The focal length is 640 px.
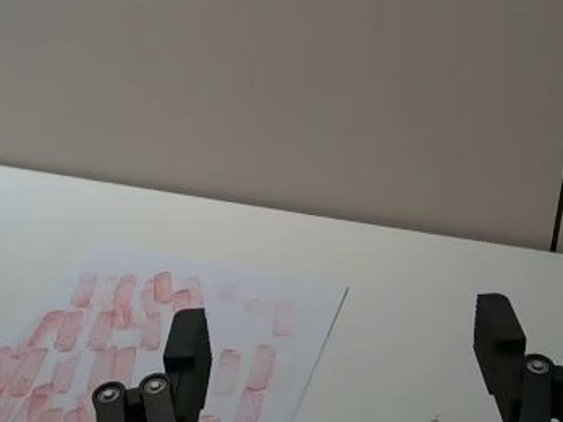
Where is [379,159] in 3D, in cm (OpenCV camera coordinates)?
(8.6, -4.6, 55.1)

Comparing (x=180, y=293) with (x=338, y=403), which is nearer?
(x=338, y=403)

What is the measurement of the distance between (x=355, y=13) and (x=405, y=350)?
0.855 feet

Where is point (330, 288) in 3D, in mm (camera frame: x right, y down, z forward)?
(38, 58, 489)

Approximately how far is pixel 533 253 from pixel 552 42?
0.17 m

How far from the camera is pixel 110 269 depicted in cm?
51.7

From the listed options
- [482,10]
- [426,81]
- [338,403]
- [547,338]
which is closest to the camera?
[338,403]

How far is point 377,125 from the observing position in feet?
1.76

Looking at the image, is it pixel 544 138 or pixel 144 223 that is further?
pixel 144 223

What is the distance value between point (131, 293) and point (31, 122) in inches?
10.67

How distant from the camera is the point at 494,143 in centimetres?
50.8

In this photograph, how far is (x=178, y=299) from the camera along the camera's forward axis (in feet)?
1.58

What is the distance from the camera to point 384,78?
51.4 cm

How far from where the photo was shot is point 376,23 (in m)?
0.49

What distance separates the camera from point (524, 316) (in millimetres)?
453

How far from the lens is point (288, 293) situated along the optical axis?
48.5 centimetres

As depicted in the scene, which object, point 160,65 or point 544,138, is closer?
point 544,138

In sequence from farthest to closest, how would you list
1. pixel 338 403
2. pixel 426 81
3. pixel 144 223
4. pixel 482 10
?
pixel 144 223
pixel 426 81
pixel 482 10
pixel 338 403

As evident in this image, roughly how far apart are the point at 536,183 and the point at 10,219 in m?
0.46

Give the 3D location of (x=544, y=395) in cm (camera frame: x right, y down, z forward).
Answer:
(5.7, 4.0, 13.7)

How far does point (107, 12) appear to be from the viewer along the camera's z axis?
574mm

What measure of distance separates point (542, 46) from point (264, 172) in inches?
10.53

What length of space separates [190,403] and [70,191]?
0.52 metres
